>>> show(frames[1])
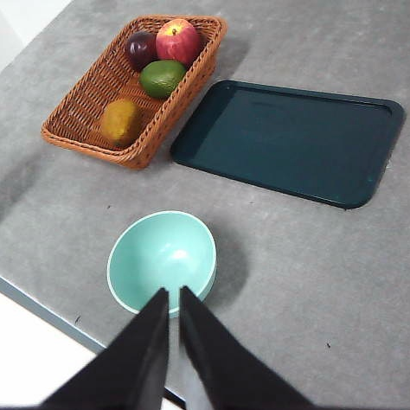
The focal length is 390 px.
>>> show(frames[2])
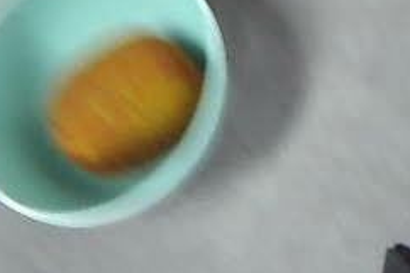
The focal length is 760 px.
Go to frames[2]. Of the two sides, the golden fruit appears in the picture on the left.
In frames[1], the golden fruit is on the left.
